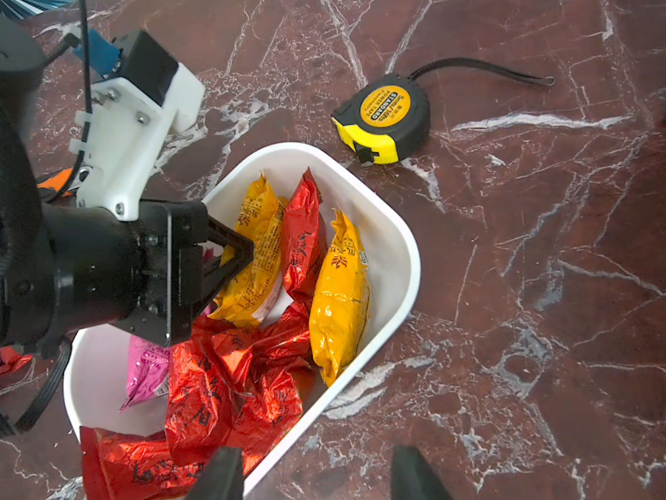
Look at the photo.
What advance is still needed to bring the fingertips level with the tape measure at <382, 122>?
26.2 centimeters
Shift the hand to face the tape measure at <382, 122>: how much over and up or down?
5.4 centimeters right, 3.0 centimeters up
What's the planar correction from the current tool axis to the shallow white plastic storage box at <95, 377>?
16.0 centimeters left, 11.8 centimeters down
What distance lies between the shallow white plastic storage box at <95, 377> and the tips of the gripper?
24.7 centimeters
